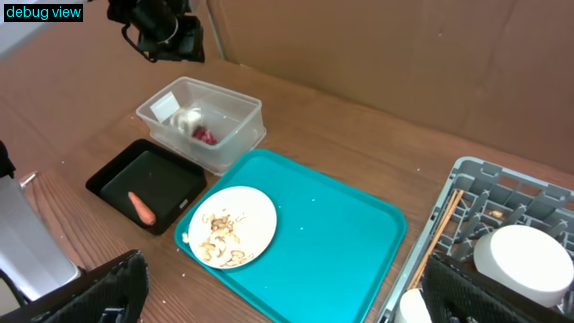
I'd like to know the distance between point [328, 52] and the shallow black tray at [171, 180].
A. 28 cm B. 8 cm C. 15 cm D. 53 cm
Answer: D.
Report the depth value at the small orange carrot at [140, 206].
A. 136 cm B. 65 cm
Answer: B.
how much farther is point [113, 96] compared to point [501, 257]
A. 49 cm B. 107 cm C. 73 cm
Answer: A.
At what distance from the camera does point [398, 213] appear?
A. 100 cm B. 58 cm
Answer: B.
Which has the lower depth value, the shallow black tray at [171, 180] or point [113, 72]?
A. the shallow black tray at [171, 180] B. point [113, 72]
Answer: A.
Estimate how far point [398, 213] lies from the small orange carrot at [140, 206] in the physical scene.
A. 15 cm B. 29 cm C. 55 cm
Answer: C.
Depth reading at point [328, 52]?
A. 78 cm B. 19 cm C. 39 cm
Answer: A.
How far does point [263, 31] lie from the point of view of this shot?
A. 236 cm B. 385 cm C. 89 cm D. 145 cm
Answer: C.
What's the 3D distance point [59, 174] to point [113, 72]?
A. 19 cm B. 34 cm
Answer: B.
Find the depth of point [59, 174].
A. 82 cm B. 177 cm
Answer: A.
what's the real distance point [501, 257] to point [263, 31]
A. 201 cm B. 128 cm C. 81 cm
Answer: C.
